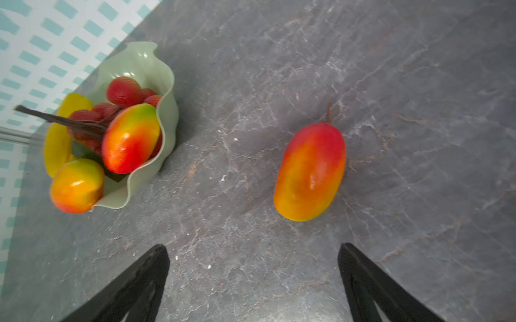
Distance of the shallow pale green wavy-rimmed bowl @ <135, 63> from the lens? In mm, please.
Around 284 mm.
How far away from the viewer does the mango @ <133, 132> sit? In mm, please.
Estimated at 199 mm.
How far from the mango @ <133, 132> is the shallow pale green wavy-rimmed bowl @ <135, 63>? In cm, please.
Roughly 15.1 cm in a straight line.
